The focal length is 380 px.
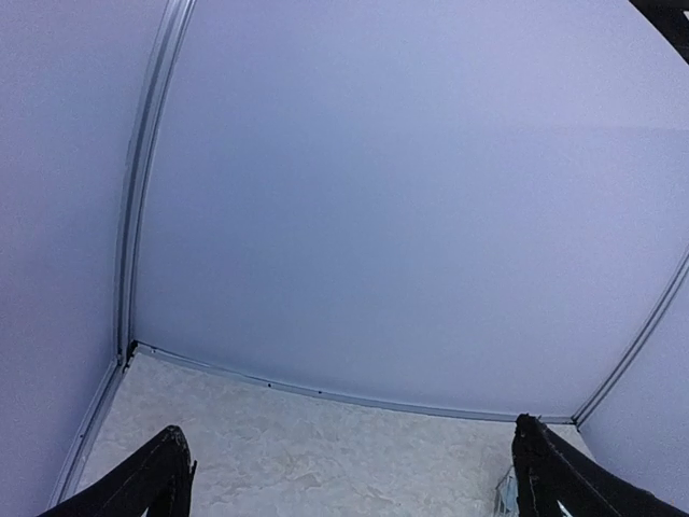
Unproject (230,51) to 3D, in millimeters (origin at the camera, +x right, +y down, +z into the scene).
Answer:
(-155, -281, 447)

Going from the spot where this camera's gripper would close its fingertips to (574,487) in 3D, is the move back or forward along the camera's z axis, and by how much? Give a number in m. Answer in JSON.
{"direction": "back", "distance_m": 0.034}

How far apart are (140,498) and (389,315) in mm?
622

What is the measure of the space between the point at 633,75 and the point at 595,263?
1.282 ft

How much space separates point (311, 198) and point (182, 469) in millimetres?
494

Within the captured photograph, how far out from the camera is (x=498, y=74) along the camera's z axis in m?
0.498

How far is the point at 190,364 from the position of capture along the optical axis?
65.4 cm

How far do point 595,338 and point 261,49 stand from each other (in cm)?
94.4

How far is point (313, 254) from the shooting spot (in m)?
0.602

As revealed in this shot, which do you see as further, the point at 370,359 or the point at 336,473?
the point at 370,359

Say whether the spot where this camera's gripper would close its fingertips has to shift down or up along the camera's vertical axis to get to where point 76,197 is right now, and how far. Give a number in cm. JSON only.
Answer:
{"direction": "up", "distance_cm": 11.8}

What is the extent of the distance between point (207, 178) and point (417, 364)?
0.526 meters

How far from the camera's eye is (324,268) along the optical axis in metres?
0.615

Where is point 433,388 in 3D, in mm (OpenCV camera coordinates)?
(190, 280, 781)

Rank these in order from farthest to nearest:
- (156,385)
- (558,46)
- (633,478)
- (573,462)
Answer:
(633,478), (156,385), (558,46), (573,462)

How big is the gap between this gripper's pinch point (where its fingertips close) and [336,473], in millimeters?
550

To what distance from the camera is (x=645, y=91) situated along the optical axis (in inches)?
20.38

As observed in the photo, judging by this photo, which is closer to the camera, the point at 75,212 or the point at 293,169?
the point at 75,212

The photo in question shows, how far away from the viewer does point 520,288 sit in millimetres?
684

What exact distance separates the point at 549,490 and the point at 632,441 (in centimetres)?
105.2

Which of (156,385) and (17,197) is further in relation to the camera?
(156,385)

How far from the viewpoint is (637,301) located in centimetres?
75.9

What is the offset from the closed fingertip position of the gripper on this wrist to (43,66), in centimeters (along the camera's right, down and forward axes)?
(-23.7, -20.1, 10.9)

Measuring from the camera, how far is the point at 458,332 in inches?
28.07

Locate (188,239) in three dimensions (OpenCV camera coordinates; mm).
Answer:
(-247, -31, 565)

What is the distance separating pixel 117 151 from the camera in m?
0.417

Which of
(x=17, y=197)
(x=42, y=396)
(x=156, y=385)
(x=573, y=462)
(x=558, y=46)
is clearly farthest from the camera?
(x=156, y=385)
